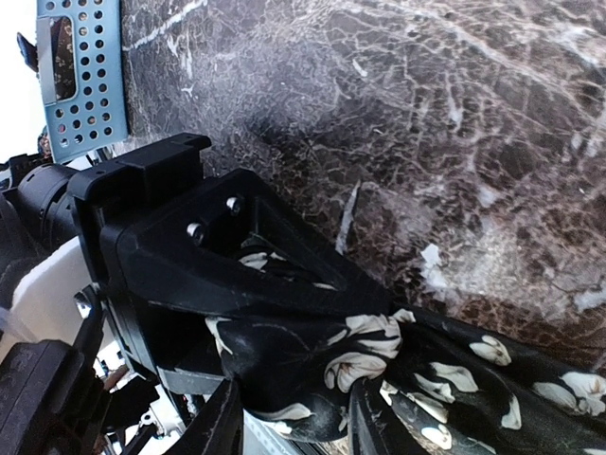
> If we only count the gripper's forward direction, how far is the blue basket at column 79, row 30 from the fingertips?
20.7 cm.
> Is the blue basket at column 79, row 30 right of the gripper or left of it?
Left.
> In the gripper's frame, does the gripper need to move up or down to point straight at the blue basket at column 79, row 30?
Up.
